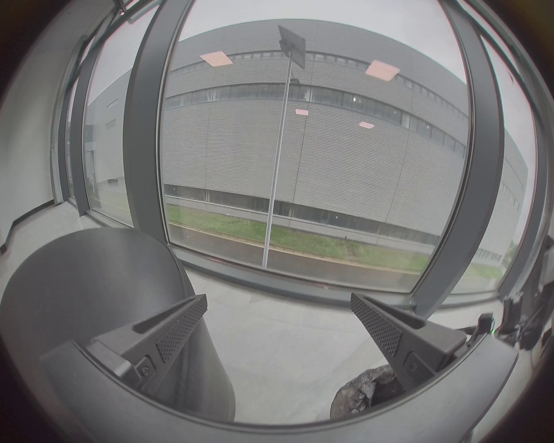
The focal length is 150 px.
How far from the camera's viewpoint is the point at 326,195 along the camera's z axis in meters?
0.52

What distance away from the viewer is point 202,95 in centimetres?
44.8

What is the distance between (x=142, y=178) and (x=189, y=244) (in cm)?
40.3

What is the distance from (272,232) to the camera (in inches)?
24.01

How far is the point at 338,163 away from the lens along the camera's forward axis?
0.47 meters

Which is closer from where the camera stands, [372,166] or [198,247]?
[372,166]

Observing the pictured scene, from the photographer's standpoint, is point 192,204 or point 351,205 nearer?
point 351,205

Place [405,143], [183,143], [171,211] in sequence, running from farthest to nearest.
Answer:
[171,211] → [183,143] → [405,143]

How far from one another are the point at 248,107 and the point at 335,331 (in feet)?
2.94

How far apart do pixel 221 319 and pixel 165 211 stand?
0.60 m

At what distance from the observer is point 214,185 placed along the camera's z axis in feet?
1.91

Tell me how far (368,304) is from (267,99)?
0.60 metres

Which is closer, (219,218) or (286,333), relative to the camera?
(286,333)

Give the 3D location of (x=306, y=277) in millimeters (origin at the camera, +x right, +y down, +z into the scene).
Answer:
(135, 253, 654)

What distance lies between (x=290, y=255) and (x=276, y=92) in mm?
635

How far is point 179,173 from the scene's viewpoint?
590 mm

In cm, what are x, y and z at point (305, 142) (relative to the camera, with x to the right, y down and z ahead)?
(9.6, -27.1, 46.5)

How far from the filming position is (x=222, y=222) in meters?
0.64

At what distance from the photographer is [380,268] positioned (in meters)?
0.58

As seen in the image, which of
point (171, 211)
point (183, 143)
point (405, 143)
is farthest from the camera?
point (171, 211)

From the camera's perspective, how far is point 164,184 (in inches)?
24.54

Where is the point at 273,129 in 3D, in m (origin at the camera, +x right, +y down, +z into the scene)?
(-0.013, -0.322, 0.467)

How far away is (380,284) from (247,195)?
0.74m
